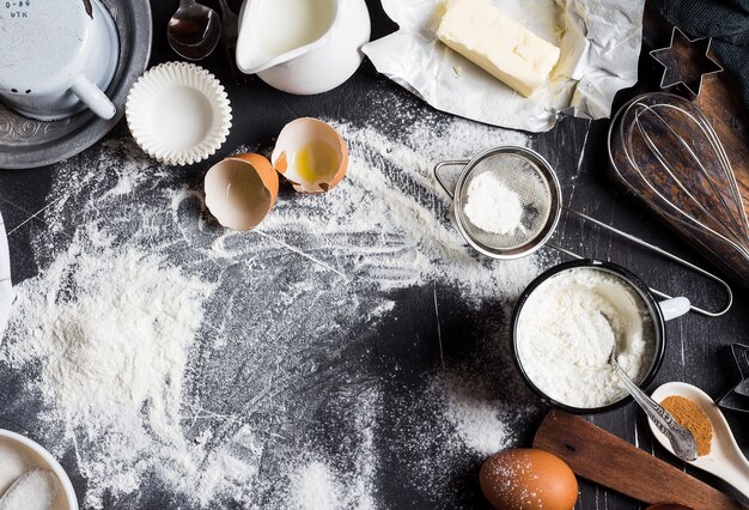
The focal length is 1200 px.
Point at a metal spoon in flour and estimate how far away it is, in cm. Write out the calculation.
Location: (658, 416)
Opposite edges: (609, 356), (694, 459)
Apparent size = √((694 − 609)² + (459 − 356)²) = 134 px
Actual size ≈ 7.5 cm
Depth = focal length × actual size ÷ apparent size = 1200 × 7.5 ÷ 134 = 67.2 cm
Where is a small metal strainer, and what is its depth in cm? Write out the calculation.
Location: (535, 211)
Opposite edges: (434, 168), (731, 299)
Apparent size = √((731 − 434)² + (299 − 168)²) = 325 px
Actual size ≈ 19.1 cm
Depth = focal length × actual size ÷ apparent size = 1200 × 19.1 ÷ 325 = 70.5 cm
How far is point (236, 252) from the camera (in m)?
0.723
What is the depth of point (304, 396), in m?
0.717
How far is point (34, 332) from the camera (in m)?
0.721
